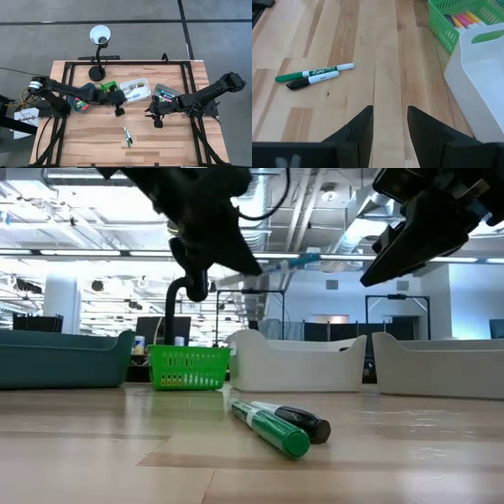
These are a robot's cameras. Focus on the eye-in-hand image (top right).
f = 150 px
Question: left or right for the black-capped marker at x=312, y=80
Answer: left

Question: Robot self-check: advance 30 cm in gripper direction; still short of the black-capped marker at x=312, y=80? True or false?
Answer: false

